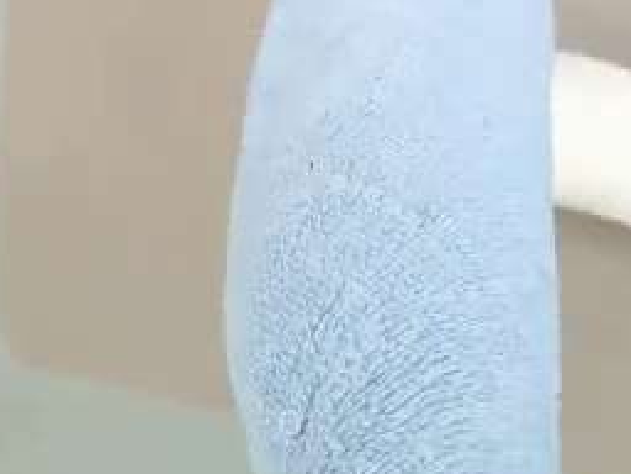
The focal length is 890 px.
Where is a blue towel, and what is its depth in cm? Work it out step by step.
Pixel: (393, 304)
Edges: (234, 378), (559, 372)
Size in the image = √((559 − 234)² + (378 − 372)²) = 325 px
Physical size ≈ 4.9 cm
Distance from the camera = focal length × physical size ÷ size in the image = 890 × 4.9 ÷ 325 = 13.4 cm
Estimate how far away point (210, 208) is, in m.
0.549
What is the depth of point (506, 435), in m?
0.120
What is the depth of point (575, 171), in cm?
43.2
